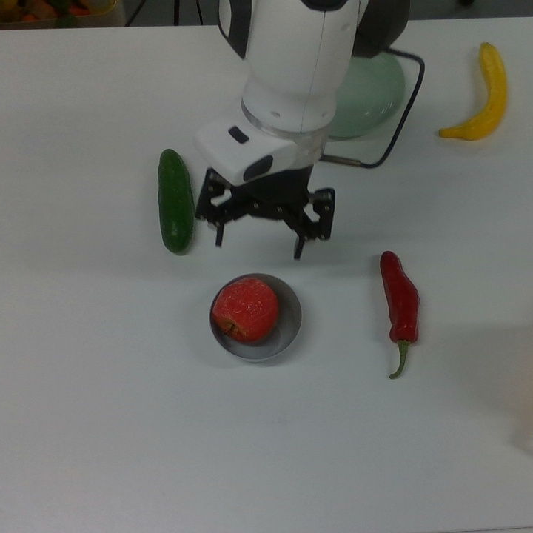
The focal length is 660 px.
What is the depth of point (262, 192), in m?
0.65
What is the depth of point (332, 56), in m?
0.53
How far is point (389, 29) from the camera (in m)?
0.62
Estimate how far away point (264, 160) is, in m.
0.59
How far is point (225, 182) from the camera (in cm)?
69.1
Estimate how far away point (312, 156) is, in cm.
61.9
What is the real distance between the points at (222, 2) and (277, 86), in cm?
12.0
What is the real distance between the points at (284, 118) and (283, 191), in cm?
9.6
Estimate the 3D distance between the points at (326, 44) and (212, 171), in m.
0.23
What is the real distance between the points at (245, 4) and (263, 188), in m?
0.17
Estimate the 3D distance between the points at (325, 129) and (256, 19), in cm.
11.7
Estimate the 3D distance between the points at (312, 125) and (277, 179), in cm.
7.6
